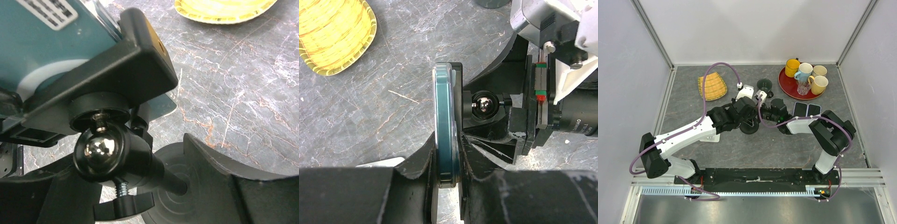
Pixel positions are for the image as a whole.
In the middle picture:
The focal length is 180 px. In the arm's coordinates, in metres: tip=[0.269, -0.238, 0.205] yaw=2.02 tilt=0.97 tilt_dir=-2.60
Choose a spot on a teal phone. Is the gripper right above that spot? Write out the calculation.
Teal phone: at (445, 126)
Where the gripper would land: (463, 132)
Gap right in the image ~ 0.005 m, ignoring height (the point only appears left of the landing spot because of the viewpoint)
Gap up in the image ~ 0.006 m
Image right, in the arm's axes = (cos(yaw), sin(yaw)) = (cos(2.02), sin(2.02)) = (-0.434, 0.901)
Image up, in the arm's axes = (-sin(yaw), cos(yaw)) = (-0.901, -0.434)
Move = gap right * image right + gap up * image up = 0.005 * (-0.434, 0.901) + 0.006 * (-0.901, -0.434) = (-0.008, 0.002) m
Goal = tip + move = (0.269, -0.238) + (-0.008, 0.002) = (0.261, -0.236) m
Distance to move = sqrt((-0.008)**2 + 0.002**2) = 0.008 m
Lined up (within 0.02 m)? 0.008 < 0.02, so yes
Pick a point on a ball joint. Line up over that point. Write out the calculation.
Ball joint: at (485, 104)
Where the gripper would land: (463, 132)
Gap right in the image ~ 0.030 m
Gap up in the image ~ 0.028 m
Image right, in the arm's axes = (cos(yaw), sin(yaw)) = (cos(2.02), sin(2.02)) = (-0.434, 0.901)
Image up, in the arm's axes = (-sin(yaw), cos(yaw)) = (-0.901, -0.434)
Move = gap right * image right + gap up * image up = 0.030 * (-0.434, 0.901) + 0.028 * (-0.901, -0.434) = (-0.038, 0.015) m
Goal = tip + move = (0.269, -0.238) + (-0.038, 0.015) = (0.231, -0.223) m
Distance to move = sqrt((-0.038)**2 + 0.015**2) = 0.041 m
Already lined up (within 0.02 m)? 0.041 >= 0.02, so no
